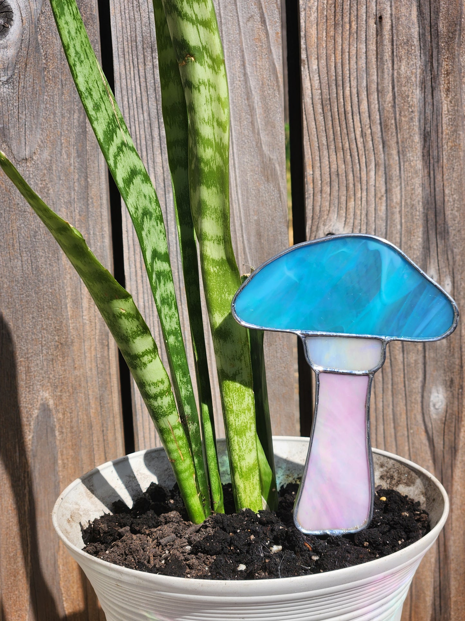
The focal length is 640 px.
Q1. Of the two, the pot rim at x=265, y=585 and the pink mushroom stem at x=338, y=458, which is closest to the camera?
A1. the pot rim

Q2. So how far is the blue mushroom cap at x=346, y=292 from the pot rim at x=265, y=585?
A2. 18 centimeters

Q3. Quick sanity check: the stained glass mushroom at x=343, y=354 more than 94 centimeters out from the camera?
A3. no

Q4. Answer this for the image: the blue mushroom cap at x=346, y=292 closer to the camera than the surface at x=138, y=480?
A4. yes

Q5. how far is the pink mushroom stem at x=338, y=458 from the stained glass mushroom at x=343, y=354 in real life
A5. 7 centimeters

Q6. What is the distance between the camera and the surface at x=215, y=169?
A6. 40 centimeters

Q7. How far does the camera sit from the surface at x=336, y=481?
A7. 42 centimeters

